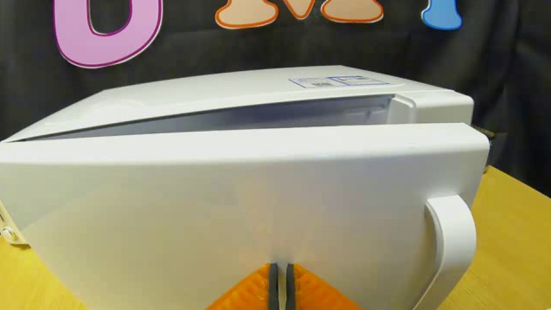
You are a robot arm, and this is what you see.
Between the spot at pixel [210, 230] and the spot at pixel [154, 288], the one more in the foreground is the spot at pixel [210, 230].
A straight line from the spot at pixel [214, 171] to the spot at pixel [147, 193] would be 3.6 centimetres long.
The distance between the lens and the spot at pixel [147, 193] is 11.5 centimetres.
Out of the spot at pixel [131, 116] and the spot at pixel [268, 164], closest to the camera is the spot at pixel [268, 164].
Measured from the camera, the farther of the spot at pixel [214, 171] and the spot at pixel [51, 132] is the spot at pixel [51, 132].
